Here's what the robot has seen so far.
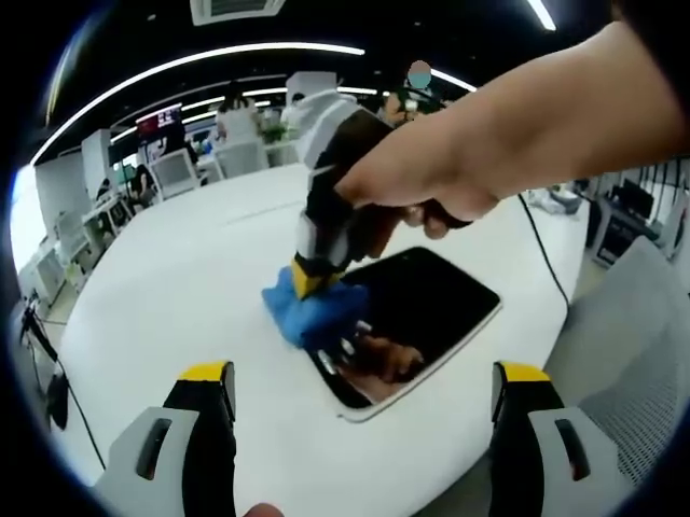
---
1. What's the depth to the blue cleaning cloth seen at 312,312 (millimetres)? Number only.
206
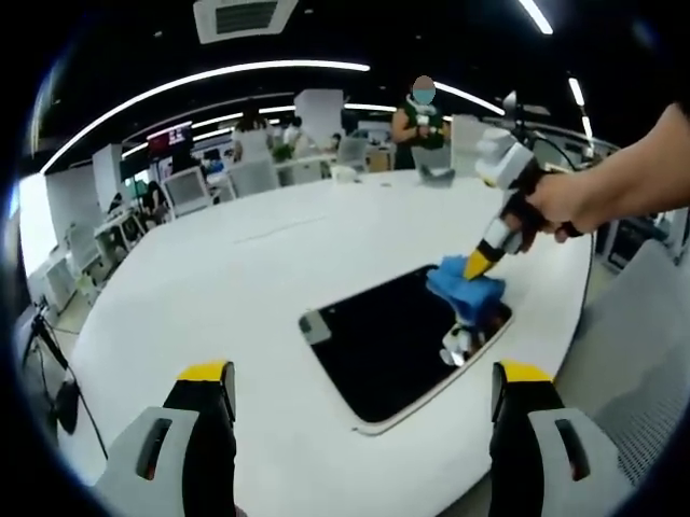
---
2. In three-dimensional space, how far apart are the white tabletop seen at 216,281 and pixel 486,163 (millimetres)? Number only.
450
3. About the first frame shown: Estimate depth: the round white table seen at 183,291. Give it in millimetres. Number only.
267
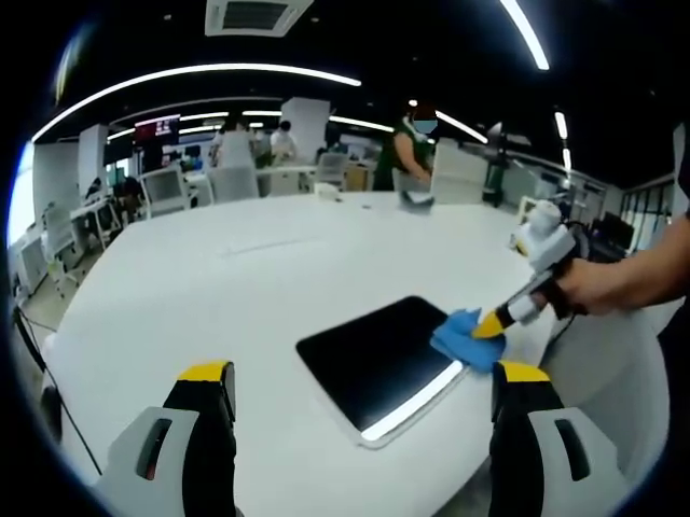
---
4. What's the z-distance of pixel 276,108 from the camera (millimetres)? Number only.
4432
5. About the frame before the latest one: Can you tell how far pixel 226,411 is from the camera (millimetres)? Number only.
70
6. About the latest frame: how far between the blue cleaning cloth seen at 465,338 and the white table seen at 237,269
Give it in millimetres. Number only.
428
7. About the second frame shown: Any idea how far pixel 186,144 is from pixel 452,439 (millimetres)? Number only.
3149
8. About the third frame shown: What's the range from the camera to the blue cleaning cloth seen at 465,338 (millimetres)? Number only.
269
